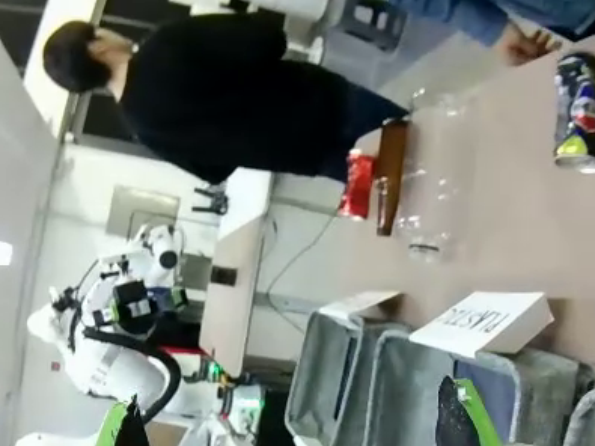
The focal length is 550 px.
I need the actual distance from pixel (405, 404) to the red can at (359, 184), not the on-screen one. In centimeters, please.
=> Around 48.5cm
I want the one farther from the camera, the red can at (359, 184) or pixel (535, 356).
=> The red can at (359, 184)
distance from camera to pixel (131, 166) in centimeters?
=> Around 553.0cm
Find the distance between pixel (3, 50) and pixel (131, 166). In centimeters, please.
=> Around 230.4cm
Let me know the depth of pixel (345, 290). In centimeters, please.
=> Around 106.5cm
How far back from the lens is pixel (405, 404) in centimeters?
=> Around 66.4cm
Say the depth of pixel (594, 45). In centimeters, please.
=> Around 50.3cm
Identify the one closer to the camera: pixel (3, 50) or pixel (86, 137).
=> Pixel (3, 50)
